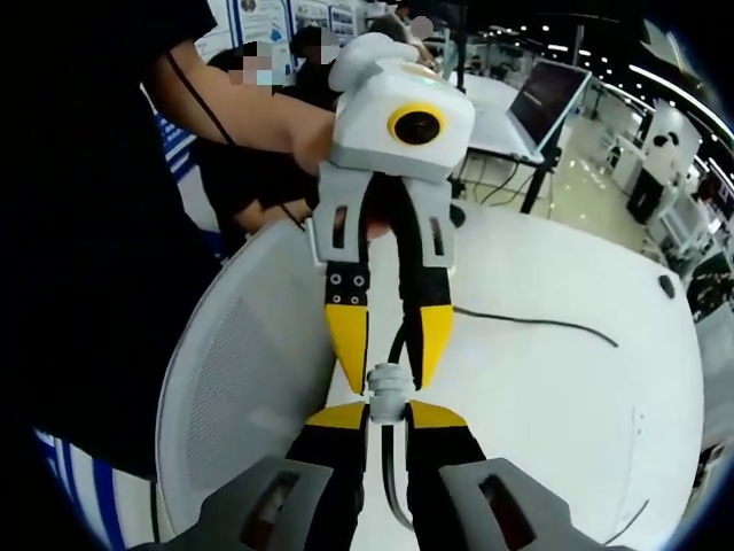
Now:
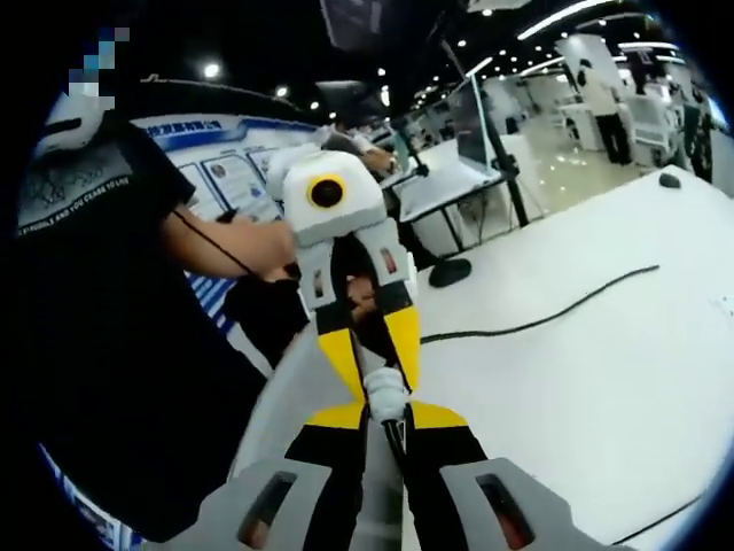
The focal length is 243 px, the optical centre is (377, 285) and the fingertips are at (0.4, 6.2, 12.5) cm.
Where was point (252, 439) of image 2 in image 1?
[191, 346]
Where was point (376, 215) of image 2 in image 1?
[445, 174]
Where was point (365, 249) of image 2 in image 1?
[412, 207]
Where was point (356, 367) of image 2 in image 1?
[363, 356]
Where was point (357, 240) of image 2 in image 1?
[405, 190]
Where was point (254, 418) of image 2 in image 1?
[196, 320]
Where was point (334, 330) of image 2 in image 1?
[348, 303]
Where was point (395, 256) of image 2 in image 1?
[443, 233]
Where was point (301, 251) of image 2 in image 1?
[329, 169]
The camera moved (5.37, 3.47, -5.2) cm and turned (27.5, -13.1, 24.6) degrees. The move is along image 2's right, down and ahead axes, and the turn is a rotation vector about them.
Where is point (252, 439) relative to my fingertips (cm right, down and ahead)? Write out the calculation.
In image 1: (191, 346)
Lens distortion: too large to triangulate
Depth ≈ 20.7 cm
Right of the camera ≈ -14.1 cm
Down from the camera ≈ 17.4 cm
From the fingertips = (right, down, depth) - fingertips = (-14.1, 17.4, 20.7) - (0.4, 6.2, 12.5) = (-14.5, 11.2, 8.2) cm
Is that point where the fingertips would close? no
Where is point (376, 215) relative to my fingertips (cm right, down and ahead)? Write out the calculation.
In image 1: (445, 174)
Lens distortion: small
Without the rotation = (445, 174) rotated by (-27.5, 13.1, -24.6) degrees = (469, 263)
Disparity in x = 469 - 376 = 93 px
Pixels from centre = 469 - 377 = 92 px
Depth = (focal length · move right - pixels from centre · move ahead) / disparity = (243 · 5.37 - 92 · (-5.2)) / 93 = (1304.91 - (-478.4)) / 93 = 1783.31 / 93 = 19.2 cm
Right of the camera ≈ -0.1 cm
Down from the camera ≈ -5.7 cm
From the fingertips = (right, down, depth) - fingertips = (-0.1, -5.7, 19.2) - (0.4, 6.2, 12.5) = (-0.5, -11.9, 6.7) cm
Is that point where the fingertips would close? no
